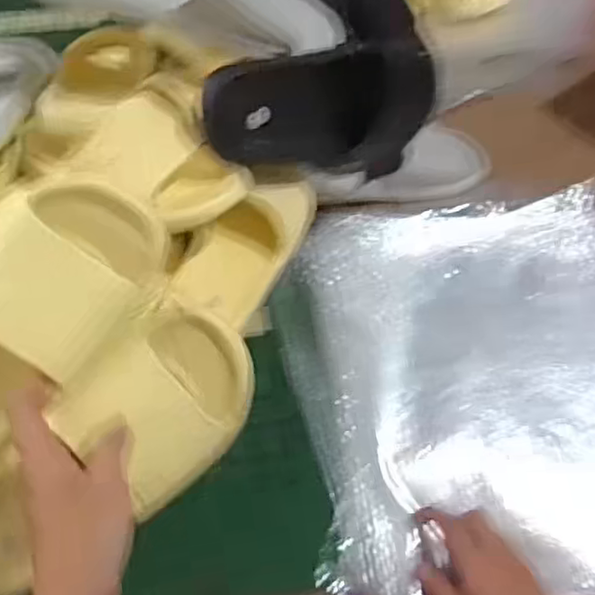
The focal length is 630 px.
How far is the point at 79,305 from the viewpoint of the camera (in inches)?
14.55

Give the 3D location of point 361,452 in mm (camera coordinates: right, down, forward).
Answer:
(53, 135, 536)

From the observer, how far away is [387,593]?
0.488 metres

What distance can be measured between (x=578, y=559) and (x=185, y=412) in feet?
1.151

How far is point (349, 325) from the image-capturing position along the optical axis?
0.590 metres

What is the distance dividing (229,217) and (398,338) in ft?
0.650

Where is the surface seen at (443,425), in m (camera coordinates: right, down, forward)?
(0.128, 0.116, 0.561)

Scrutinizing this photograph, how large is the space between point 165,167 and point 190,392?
0.216 m

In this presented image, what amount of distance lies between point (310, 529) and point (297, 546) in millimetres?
20

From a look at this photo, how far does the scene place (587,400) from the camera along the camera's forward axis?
0.576m

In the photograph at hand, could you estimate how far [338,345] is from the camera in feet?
1.904

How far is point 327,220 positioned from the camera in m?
0.646

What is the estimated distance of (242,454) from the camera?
0.578m

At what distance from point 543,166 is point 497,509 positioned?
532mm

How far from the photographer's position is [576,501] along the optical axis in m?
0.531

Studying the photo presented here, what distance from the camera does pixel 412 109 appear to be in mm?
651

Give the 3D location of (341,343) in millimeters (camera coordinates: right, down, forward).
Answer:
(38, 45, 580)
